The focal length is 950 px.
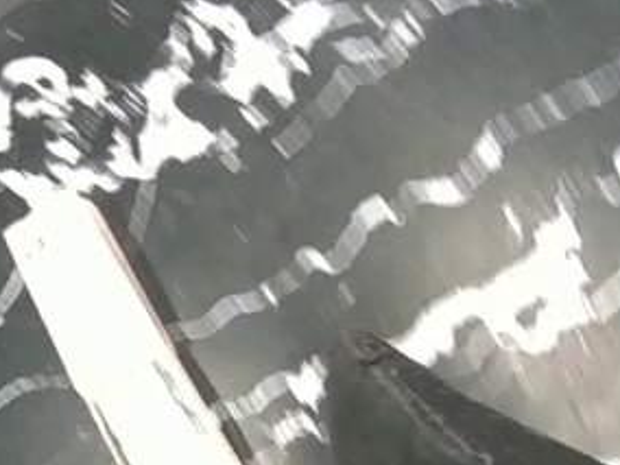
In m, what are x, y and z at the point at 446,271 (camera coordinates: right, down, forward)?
(0.037, 0.011, 0.278)

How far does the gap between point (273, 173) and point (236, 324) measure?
1.85 inches

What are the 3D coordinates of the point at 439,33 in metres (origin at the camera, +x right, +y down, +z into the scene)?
(0.037, -0.058, 0.289)

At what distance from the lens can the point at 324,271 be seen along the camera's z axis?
28.3cm

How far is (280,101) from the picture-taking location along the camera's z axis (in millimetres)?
294

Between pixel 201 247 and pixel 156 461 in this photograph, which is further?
pixel 201 247

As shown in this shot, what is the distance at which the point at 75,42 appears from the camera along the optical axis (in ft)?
1.012

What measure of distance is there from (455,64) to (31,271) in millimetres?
139

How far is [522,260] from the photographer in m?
0.275

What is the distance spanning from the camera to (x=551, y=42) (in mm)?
283

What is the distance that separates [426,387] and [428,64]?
184 millimetres

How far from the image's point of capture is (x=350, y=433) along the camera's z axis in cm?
13.6

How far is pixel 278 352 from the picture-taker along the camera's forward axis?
0.282 metres

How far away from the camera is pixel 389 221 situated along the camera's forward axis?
11.12 inches

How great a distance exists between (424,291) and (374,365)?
15.4cm

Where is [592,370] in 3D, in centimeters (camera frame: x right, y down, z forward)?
(7.3, 3.7, 26.8)

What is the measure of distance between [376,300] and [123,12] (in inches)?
4.93

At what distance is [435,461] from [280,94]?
0.681 ft

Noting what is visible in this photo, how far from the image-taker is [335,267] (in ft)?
0.929
